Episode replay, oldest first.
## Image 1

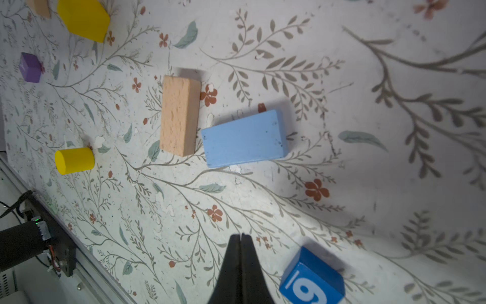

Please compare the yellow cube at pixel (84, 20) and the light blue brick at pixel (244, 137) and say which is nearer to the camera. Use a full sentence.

Measured from the camera, the closer of the yellow cube at pixel (84, 20) and the light blue brick at pixel (244, 137) is the light blue brick.

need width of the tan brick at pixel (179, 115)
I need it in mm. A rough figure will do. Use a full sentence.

To grasp the tan brick at pixel (179, 115), the gripper must open about 32 millimeters.

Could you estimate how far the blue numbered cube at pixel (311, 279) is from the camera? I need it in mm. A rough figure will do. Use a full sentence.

As far as I can tell, the blue numbered cube at pixel (311, 279) is 106 millimeters from the camera.

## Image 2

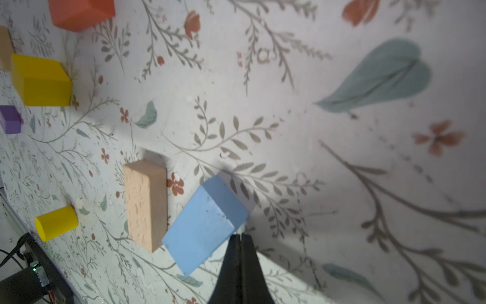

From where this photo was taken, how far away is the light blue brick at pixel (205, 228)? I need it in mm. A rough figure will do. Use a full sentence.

From the viewpoint of this photo, the light blue brick at pixel (205, 228) is 93 millimeters away.

